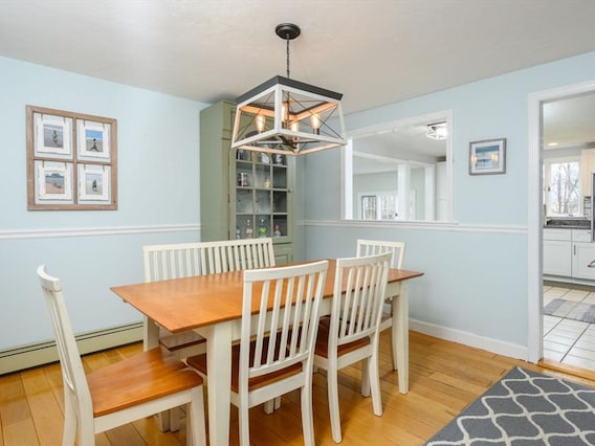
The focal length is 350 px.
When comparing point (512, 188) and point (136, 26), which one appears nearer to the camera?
point (136, 26)

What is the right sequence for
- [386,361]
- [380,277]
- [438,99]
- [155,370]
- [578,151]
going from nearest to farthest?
1. [155,370]
2. [380,277]
3. [386,361]
4. [438,99]
5. [578,151]

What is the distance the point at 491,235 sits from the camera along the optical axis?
2.94m

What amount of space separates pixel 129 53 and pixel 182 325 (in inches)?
79.1

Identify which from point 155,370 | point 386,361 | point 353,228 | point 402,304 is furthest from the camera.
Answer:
point 353,228

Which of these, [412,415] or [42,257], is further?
[42,257]

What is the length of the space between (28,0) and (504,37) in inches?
106

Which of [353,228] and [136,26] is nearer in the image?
[136,26]

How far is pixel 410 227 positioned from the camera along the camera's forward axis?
3444mm

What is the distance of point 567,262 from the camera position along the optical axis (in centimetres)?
520

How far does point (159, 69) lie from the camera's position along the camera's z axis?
265cm

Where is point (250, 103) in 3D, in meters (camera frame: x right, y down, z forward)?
(-0.26, -0.65, 1.91)

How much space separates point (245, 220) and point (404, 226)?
157cm

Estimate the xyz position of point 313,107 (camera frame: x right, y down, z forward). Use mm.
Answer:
(89, -648, 1978)

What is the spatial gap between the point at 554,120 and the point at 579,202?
2.12 m

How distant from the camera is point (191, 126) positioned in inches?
134

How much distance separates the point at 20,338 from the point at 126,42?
2219mm

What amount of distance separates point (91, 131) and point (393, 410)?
2962mm

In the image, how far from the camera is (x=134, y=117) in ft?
9.96

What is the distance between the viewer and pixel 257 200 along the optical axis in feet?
11.9

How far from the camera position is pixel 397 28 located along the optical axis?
2.09m

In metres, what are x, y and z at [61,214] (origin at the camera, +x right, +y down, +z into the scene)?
(-1.83, -0.07, 2.67)

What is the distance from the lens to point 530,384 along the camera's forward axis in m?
2.36
